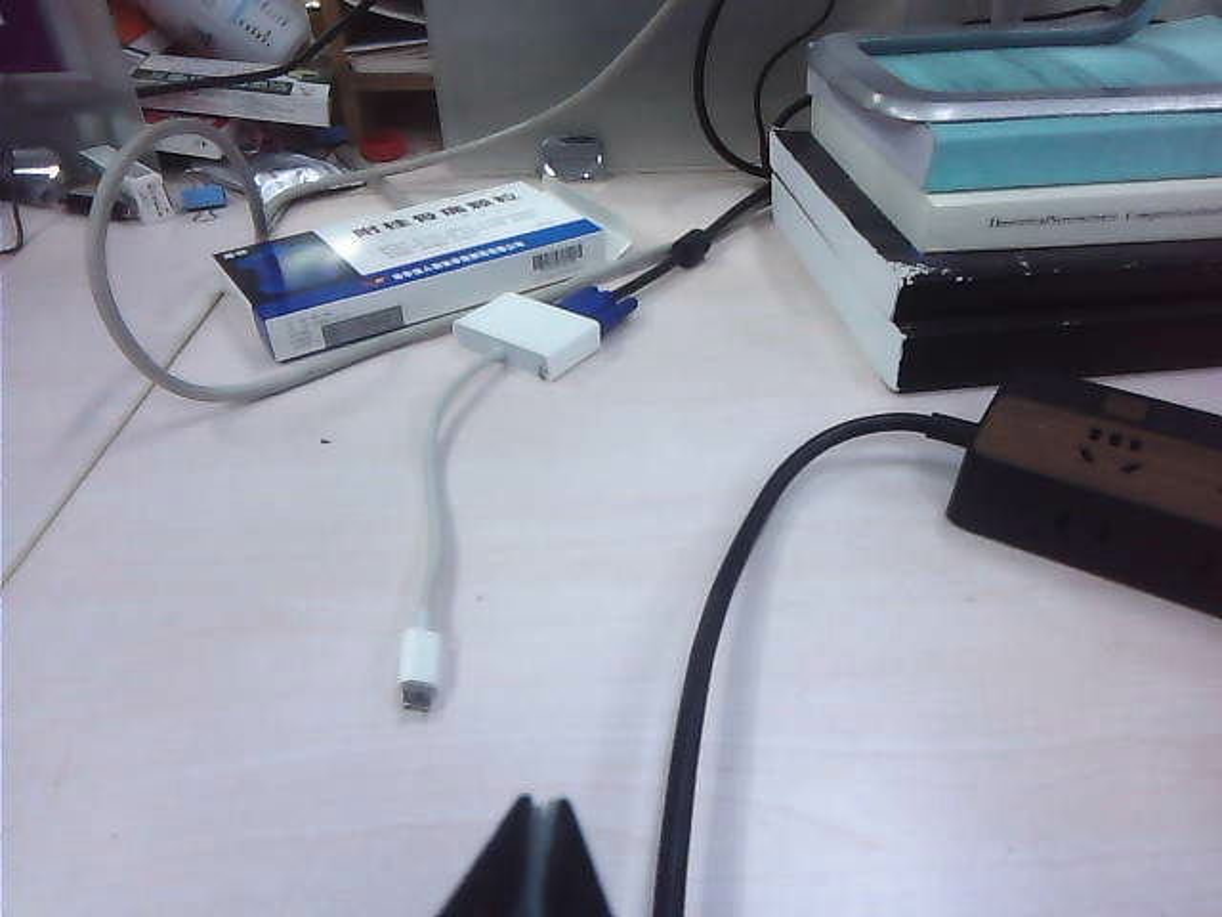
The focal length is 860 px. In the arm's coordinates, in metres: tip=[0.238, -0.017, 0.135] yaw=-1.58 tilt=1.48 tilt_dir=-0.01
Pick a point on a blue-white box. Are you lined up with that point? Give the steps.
Blue-white box: at (424, 264)
Spot straight below the gripper: below the picture
Gap right in the picture: about -0.102 m
Gap up in the picture: about 0.371 m
Picture right, in the arm's axes = (cos(yaw), sin(yaw)) = (cos(-1.58), sin(-1.58)) = (-0.009, -1.000)
Picture up, in the arm's axes = (-sin(yaw), cos(yaw)) = (1.000, -0.009)
Move = gap right * picture right + gap up * picture up = -0.102 * (-0.009, -1.000) + 0.371 * (1.000, -0.009) = (0.372, 0.099) m
Goal = tip + move = (0.238, -0.017) + (0.372, 0.099) = (0.610, 0.082) m
Distance to move = sqrt(0.372^2 + 0.099^2) = 0.385 m
Lined up (within 0.02 m)? 0.385 >= 0.02, so no
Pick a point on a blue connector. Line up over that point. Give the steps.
Blue connector: at (600, 306)
Spot straight below the gripper: below the picture
Gap right in the picture: about -0.011 m
Gap up in the picture: about 0.341 m
Picture right, in the arm's axes = (cos(yaw), sin(yaw)) = (cos(-1.58), sin(-1.58)) = (-0.009, -1.000)
Picture up, in the arm's axes = (-sin(yaw), cos(yaw)) = (1.000, -0.009)
Move = gap right * picture right + gap up * picture up = -0.011 * (-0.009, -1.000) + 0.341 * (1.000, -0.009) = (0.341, 0.008) m
Goal = tip + move = (0.238, -0.017) + (0.341, 0.008) = (0.579, -0.009) m
Distance to move = sqrt(0.341^2 + 0.008^2) = 0.341 m
Lined up before moving (within 0.02 m)? 0.341 >= 0.02, so no
